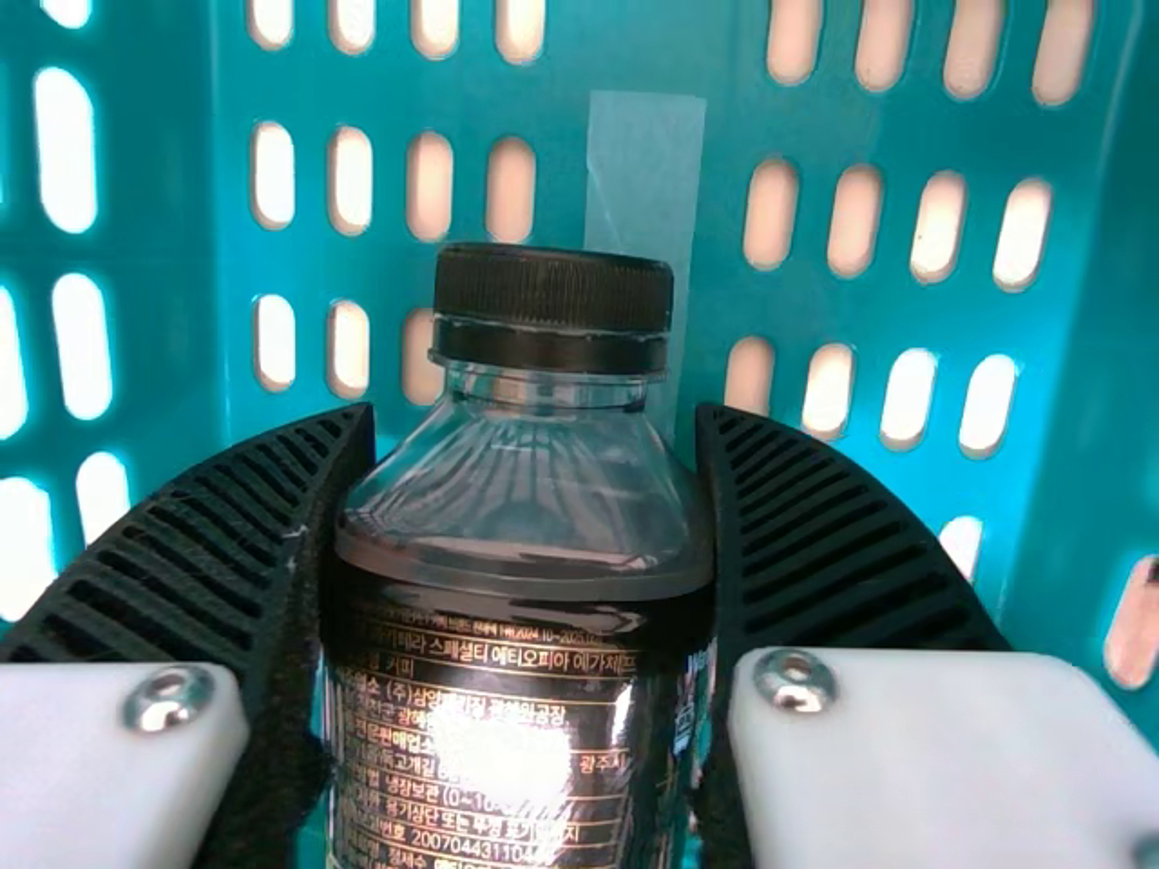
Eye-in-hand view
the depth move for the black cap at [540, 308] to reach the teal basket at [899, 209], relative to the camera, is farther
Looking at the image, the teal basket at [899, 209] is positioned relative to the black-capped bottle in this vertical direction: up.
Left/right direction to push the teal basket at [899, 209] to the black-capped bottle: left.
From the camera's view, relative to the teal basket at [899, 209], the black cap at [540, 308] is on the left.
Looking at the image, the black-capped bottle is positioned relative to the black cap at [540, 308] in this vertical direction: down.
the teal basket at [899, 209] is the destination; in depth from the camera, the black-capped bottle goes farther
